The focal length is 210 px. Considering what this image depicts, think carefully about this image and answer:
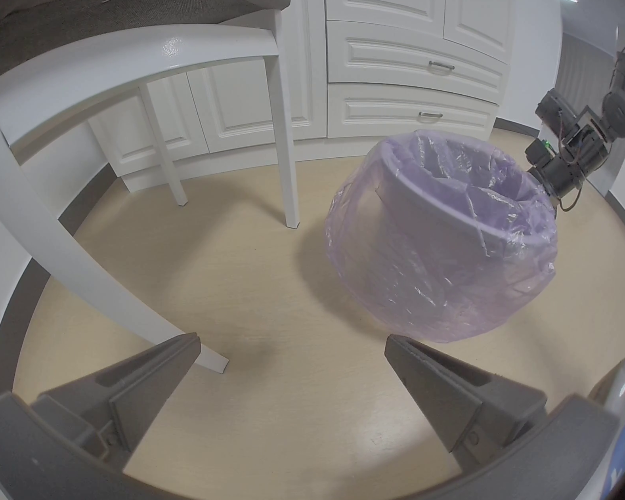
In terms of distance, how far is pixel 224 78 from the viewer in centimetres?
42.8

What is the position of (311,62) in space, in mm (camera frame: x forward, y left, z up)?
(444, -12, 522)

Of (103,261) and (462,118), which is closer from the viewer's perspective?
(103,261)

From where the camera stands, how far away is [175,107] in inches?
17.59

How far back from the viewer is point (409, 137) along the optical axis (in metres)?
0.253

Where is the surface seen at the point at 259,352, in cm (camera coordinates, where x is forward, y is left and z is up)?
(30.4, 8.1, -16.5)

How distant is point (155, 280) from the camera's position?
0.378 m

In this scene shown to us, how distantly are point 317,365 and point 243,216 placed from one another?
1.269 ft

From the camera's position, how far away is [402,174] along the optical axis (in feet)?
0.639

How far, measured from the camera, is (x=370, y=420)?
24.1 cm

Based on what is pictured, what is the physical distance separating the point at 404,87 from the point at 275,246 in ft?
2.156

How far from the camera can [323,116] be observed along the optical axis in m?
0.579

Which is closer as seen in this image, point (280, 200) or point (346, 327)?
point (346, 327)

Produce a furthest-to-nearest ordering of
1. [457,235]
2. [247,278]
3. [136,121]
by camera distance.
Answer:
[136,121]
[247,278]
[457,235]

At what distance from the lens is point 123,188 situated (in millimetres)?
646

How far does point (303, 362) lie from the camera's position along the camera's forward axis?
0.297m

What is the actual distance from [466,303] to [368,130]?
657mm

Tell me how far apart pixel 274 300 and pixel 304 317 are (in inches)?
2.50

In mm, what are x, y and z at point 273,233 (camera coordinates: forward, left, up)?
(469, 90, 39)

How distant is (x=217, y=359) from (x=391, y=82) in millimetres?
829

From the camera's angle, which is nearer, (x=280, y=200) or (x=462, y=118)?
(x=280, y=200)

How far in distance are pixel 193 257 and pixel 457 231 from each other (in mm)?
476

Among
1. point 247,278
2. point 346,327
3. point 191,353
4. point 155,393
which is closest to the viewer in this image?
point 155,393
